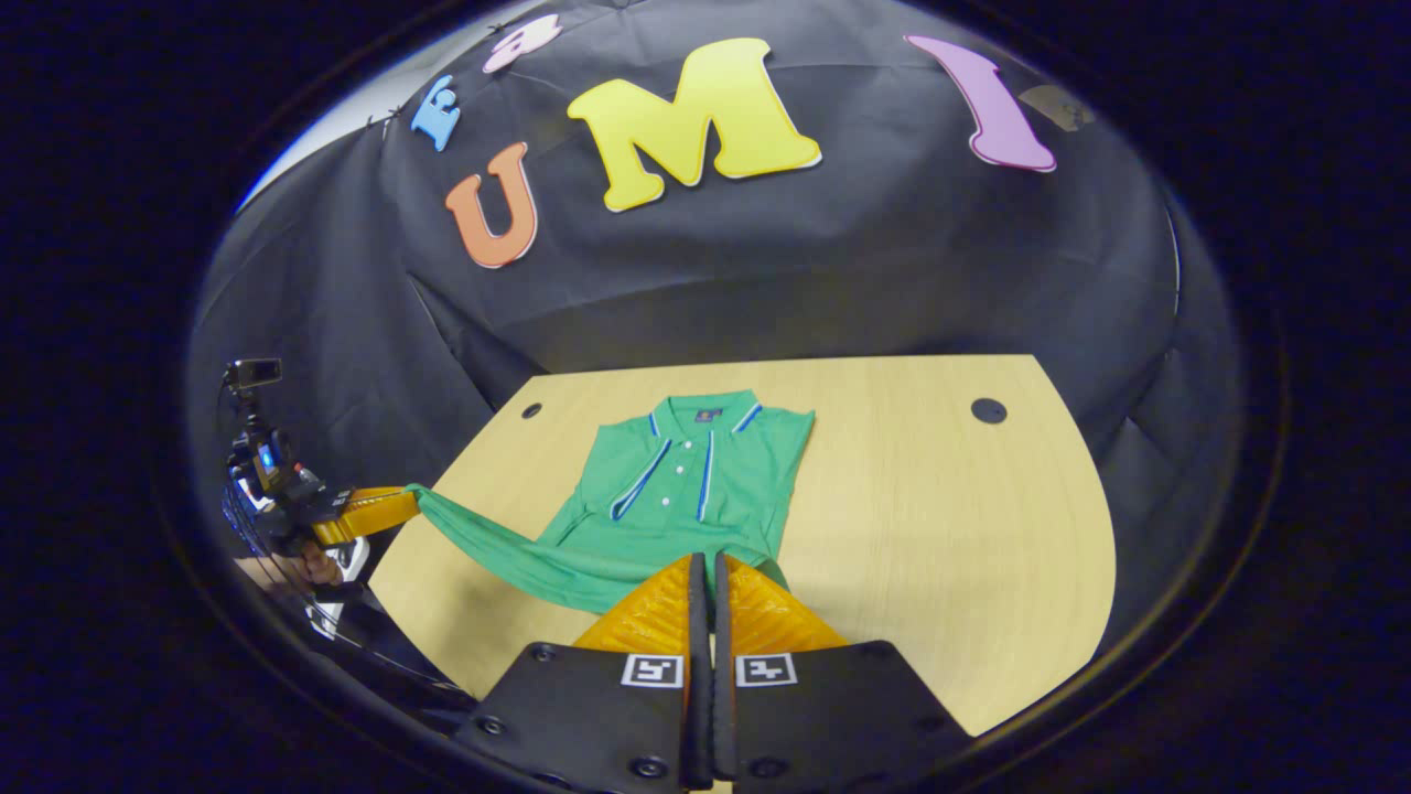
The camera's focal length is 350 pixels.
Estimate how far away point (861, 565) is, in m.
0.288
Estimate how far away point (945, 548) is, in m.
0.265
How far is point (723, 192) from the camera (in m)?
0.421
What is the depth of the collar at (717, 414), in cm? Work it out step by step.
Real span ≈ 17.3 cm
Edges: (648, 421), (757, 411)
Span in pixels = √((757 - 648)² + (421 - 411)²) = 109 px
Distance from the camera = focal length × real span / span in pixels = 350 × 17.3 / 109 = 55.6 cm
